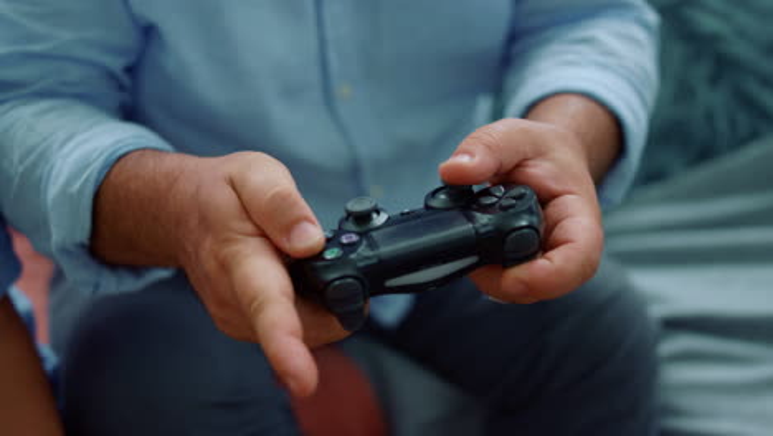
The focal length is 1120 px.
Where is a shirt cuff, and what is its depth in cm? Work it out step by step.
Pixel: (81, 203)
Edges: (88, 294), (99, 127)
Size in pixels = √((99 - 88)² + (294 - 127)²) = 167 px
Physical size ≈ 10.6 cm
Distance from the camera = focal length × physical size / size in pixels = 1120 × 10.6 / 167 = 71.1 cm
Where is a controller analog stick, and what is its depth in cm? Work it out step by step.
Pixel: (450, 197)
Edges: (425, 202), (473, 192)
Size in pixels = √((473 - 425)² + (202 - 192)²) = 49 px
Physical size ≈ 2.9 cm
Distance from the camera = focal length × physical size / size in pixels = 1120 × 2.9 / 49 = 66.3 cm
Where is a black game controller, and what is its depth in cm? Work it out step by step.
Pixel: (417, 245)
Edges: (294, 284), (539, 208)
Size in pixels = √((539 - 294)² + (284 - 208)²) = 257 px
Physical size ≈ 14.2 cm
Distance from the camera = focal length × physical size / size in pixels = 1120 × 14.2 / 257 = 61.9 cm
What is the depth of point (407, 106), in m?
0.86
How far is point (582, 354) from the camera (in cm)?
88.1
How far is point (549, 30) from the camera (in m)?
0.90
